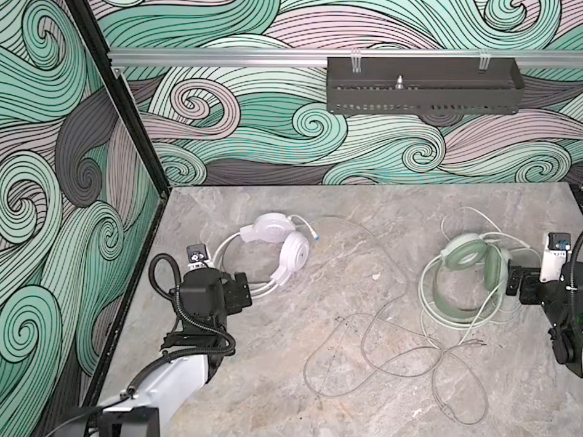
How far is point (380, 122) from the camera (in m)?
1.129
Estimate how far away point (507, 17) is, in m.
0.937
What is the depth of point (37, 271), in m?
0.797
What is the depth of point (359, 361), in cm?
92.4
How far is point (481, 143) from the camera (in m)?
1.197
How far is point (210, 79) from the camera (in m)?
1.048
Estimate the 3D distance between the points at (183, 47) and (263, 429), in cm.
81.0
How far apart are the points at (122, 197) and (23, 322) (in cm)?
39.8
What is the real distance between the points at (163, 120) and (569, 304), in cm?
101.2
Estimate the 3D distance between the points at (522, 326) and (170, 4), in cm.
99.6
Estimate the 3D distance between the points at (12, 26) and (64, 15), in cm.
16.2
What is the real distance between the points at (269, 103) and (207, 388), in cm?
66.9
